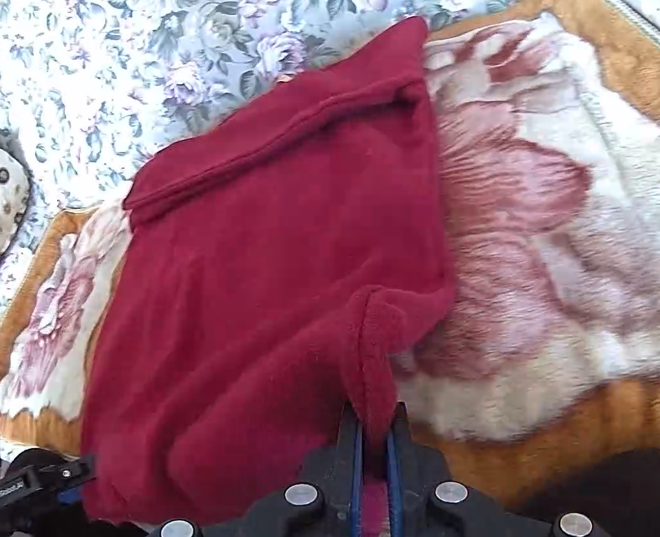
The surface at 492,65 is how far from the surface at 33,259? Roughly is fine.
782mm
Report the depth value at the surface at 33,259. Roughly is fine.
612mm
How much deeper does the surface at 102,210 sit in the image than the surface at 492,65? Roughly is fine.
300mm
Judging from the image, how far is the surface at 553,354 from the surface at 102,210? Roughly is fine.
645mm
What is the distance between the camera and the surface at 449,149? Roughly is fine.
230mm
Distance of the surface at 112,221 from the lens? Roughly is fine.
530mm
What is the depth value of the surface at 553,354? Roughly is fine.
137mm
